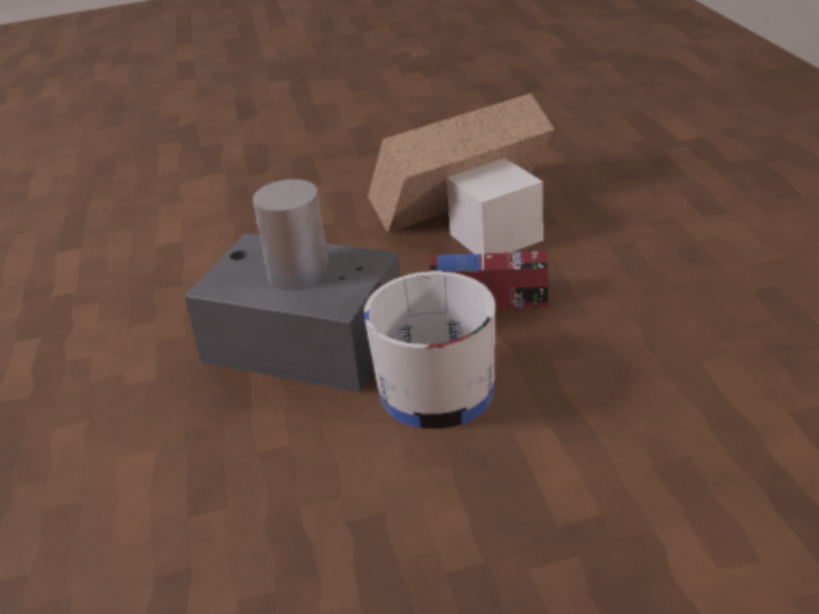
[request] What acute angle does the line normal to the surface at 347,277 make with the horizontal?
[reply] Approx. 89 degrees.
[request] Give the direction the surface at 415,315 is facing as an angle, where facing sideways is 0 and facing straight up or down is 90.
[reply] Approx. 3 degrees.
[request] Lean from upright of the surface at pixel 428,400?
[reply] Approx. 3 degrees.
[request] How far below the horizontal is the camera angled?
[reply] Approx. 35 degrees.
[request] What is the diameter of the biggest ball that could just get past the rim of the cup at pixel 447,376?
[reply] Approx. 0.082 meters.
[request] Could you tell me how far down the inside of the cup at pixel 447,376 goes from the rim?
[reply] Approx. 0.070 meters.
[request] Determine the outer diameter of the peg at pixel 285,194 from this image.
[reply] Approx. 0.047 meters.
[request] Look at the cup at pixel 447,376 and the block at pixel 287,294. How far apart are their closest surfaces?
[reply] Approx. 0.008 meters.
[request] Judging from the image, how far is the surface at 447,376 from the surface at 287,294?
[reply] Approx. 0.141 meters.
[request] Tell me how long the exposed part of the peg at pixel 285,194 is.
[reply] Approx. 0.068 meters.
